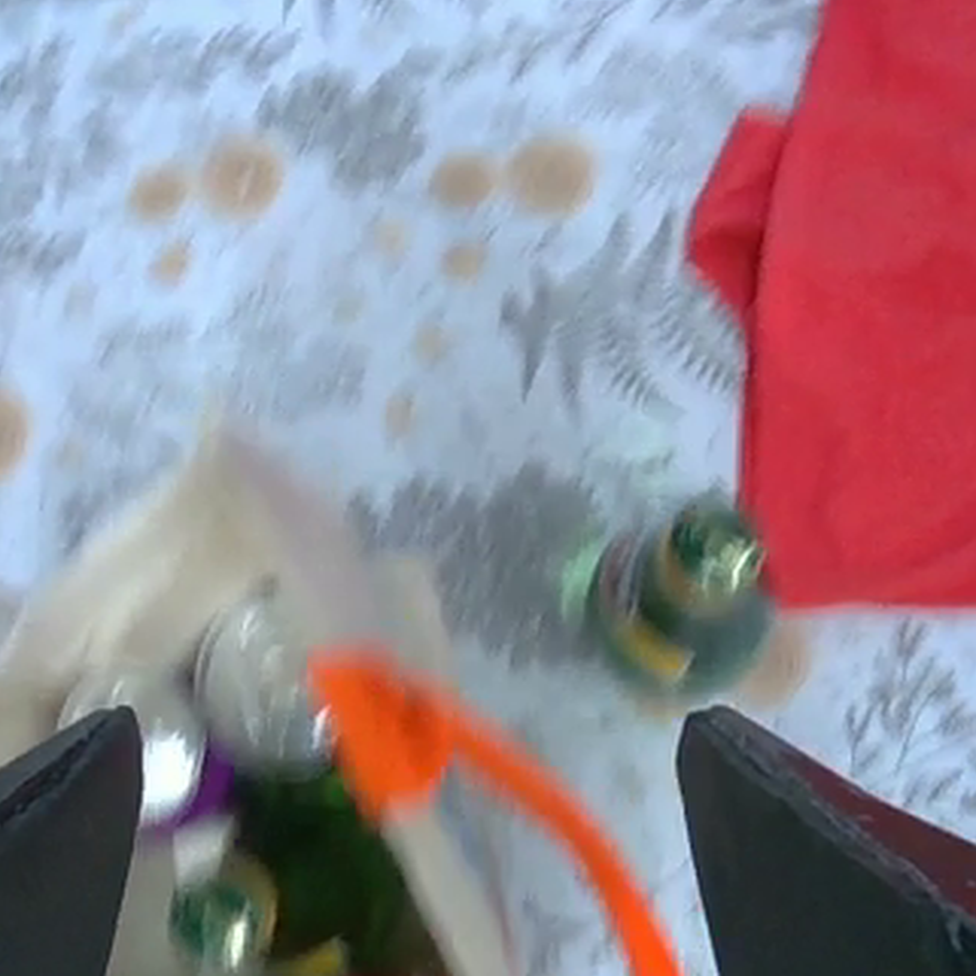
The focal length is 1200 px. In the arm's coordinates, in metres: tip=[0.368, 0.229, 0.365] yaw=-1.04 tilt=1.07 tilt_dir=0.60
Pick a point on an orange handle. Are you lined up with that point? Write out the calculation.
Orange handle: pixel (399, 731)
Spot straight below the gripper: (538, 793)
Error right in the image ≈ -0.018 m
Error up in the image ≈ 0.008 m
Image right, in the arm's axes = (cos(yaw), sin(yaw)) = (cos(-1.04), sin(-1.04)) = (0.506, -0.862)
Image up, in the arm's axes = (-sin(yaw), cos(yaw)) = (0.862, 0.506)
Move = error right × image right + error up × image up = -0.018 × (0.506, -0.862) + 0.008 × (0.862, 0.506) = (-0.002, 0.020) m
Target = tip + move = (0.368, 0.229) + (-0.002, 0.020) = (0.366, 0.249) m
Distance to move = √((-0.002)² + 0.020²) = 0.02010 m
Lined up (within 0.02 m)? 0.02010 ≥ 0.02, so no
